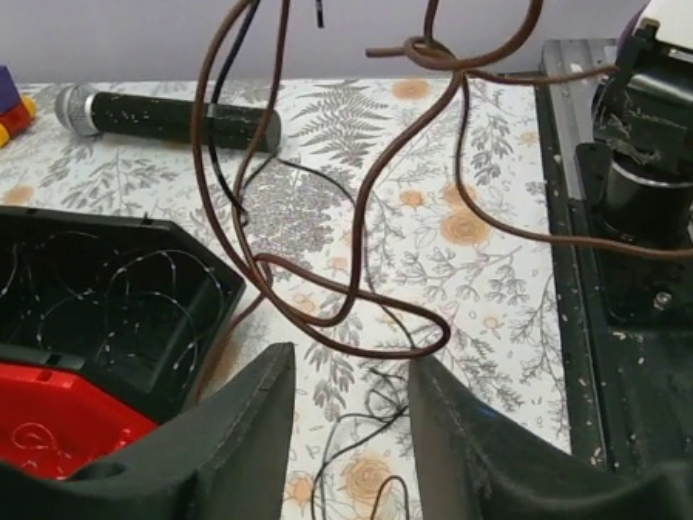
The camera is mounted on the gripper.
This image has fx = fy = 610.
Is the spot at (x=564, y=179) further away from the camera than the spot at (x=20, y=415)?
Yes
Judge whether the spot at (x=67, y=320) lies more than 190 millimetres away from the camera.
Yes
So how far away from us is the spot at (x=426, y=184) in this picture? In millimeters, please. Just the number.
522
